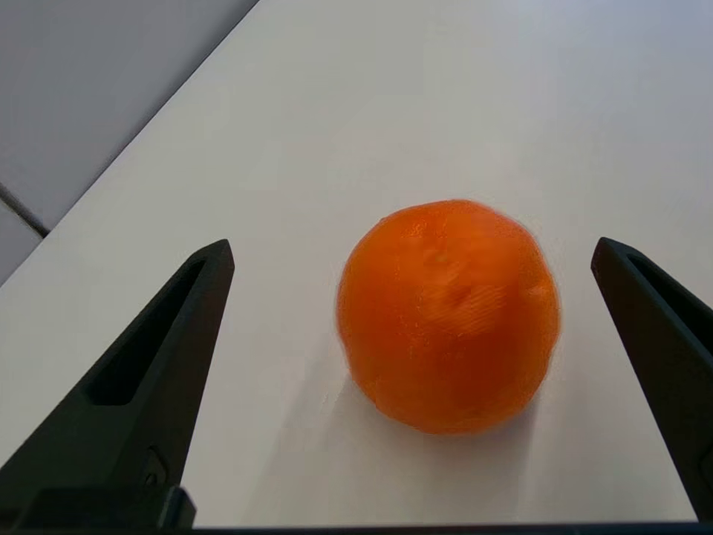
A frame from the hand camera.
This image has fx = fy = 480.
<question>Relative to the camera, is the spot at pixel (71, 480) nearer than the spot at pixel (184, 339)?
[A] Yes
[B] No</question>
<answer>A</answer>
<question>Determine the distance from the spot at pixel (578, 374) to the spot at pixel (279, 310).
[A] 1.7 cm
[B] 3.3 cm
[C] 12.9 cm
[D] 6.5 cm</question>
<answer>C</answer>
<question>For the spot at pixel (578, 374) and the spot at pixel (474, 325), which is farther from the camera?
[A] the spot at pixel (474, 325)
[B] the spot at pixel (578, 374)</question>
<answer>B</answer>
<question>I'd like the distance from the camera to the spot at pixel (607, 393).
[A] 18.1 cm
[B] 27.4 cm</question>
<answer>A</answer>
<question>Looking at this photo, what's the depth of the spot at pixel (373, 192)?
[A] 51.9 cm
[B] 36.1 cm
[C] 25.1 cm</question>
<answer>C</answer>
